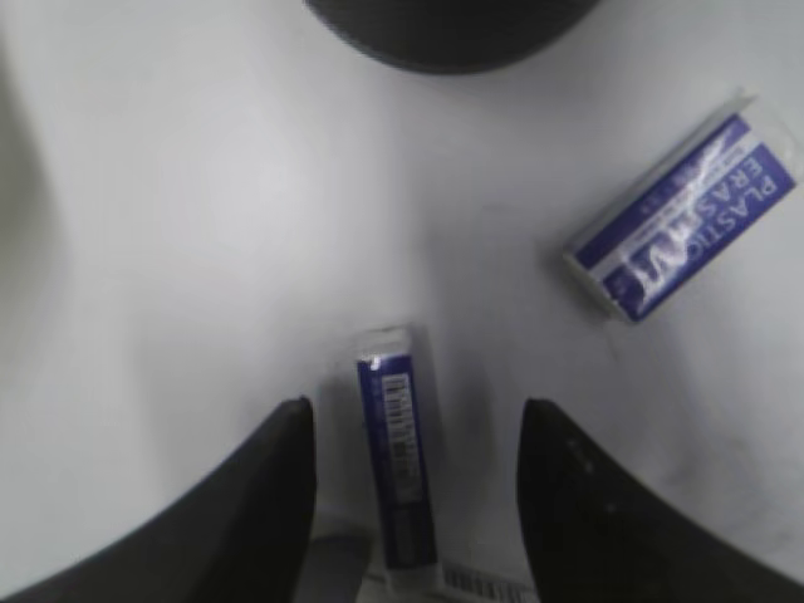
<question>I'd like the distance from the camera to the blue-and-white eraser at (x=396, y=465). A rough figure will do. Say it as you would aloud.</question>
<answer>five inches</answer>
